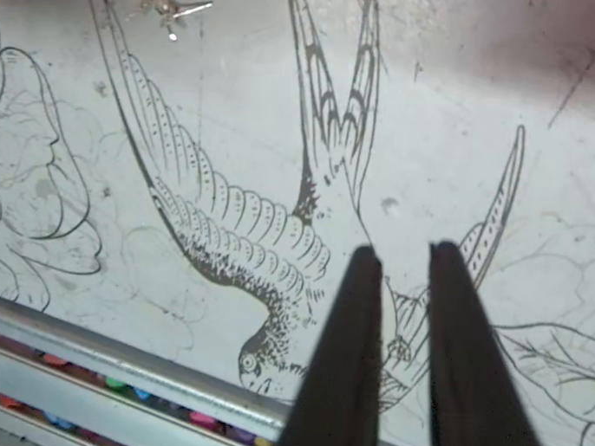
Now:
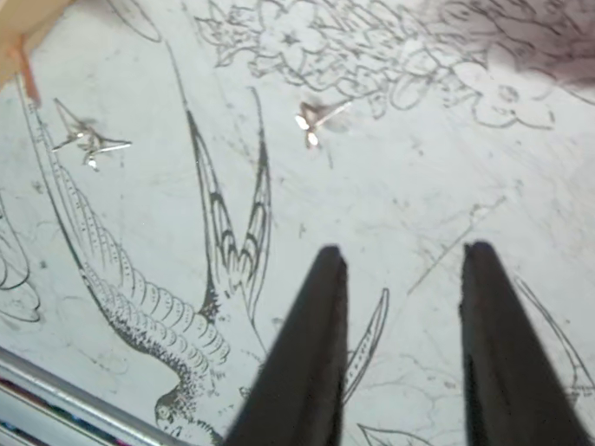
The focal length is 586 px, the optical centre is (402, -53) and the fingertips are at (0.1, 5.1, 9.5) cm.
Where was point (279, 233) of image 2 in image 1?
[390, 80]
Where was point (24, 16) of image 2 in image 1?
out of view
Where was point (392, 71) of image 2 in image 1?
out of view
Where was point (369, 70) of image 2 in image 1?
out of view
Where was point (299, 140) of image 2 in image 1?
out of view
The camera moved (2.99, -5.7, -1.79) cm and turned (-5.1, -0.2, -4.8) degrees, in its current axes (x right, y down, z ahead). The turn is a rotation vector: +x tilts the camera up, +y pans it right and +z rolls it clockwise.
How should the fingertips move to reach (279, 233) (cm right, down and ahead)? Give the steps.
In image 1: (390, 80)
Lens distortion: small
With the camera's turn undone = (390, 80) rotated by (5.1, 0.2, 4.8) degrees = (383, 25)
Shift in y = 25 - 233 = -208 px
Pixels from centre = 25 - (-53) = 78 px
Depth = (focal length * move down - pixels from centre * move ahead) / shift = (586 * (-5.7) - 78 * (-1.79)) / (-208) = (-3340.2 - (-139.62)) / (-208) = -3200.58 / (-208) = 15.4 cm
Right of the camera: about -3.2 cm
Down from the camera: about 7.0 cm
From the fingertips = (right, down, depth) - fingertips = (-3.2, 7.0, 15.4) - (0.1, 5.1, 9.5) = (-3.3, 1.9, 5.9) cm
Between the fingers? no
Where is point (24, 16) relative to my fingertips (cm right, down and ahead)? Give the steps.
In image 1: out of view, so can't triangulate
Estimated depth: about 13.2 cm
Right of the camera = (x - centre x) * depth / focal length = (24 - 402) * 13.2 / 586 = -8.5 cm
Down from the camera = (y - centre y) * depth / focal length = (16 - (-53)) * 13.2 / 586 = 1.6 cm
From the fingertips = (right, down, depth) - fingertips = (-8.5, 1.6, 13.2) - (0.1, 5.1, 9.5) = (-8.6, -3.5, 3.7) cm
Between the fingers? no
